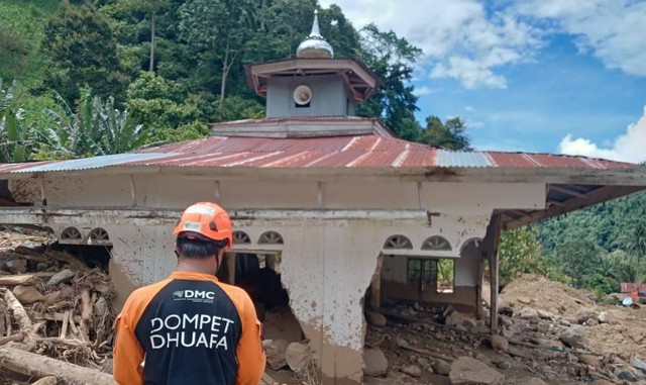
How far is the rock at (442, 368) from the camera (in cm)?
860.9
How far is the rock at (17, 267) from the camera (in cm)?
873.4
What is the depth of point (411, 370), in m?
8.41
